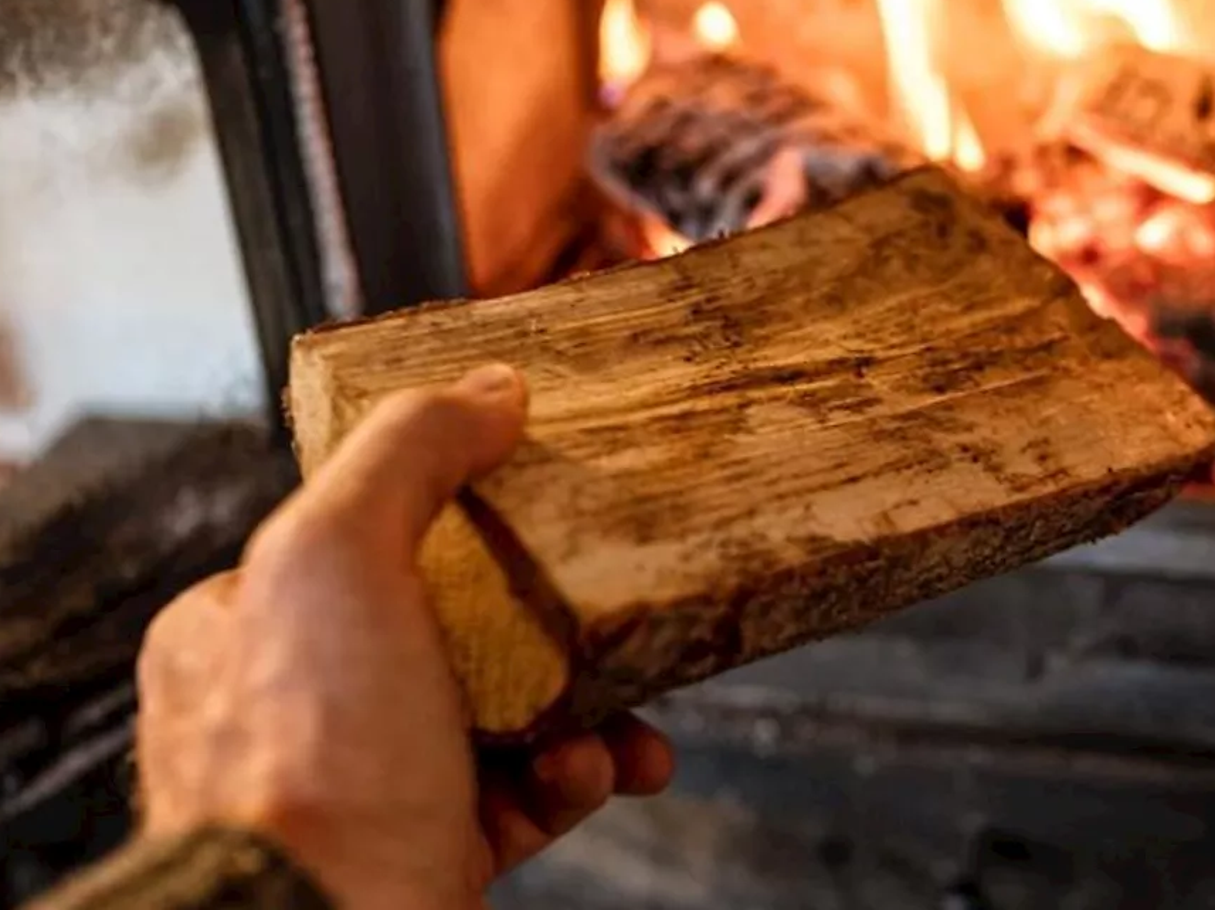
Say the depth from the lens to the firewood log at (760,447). 716 millimeters.
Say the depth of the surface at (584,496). 684 millimeters.
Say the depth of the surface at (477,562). 677 millimeters.
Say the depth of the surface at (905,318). 776 millimeters.
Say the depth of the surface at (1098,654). 1066 millimeters.
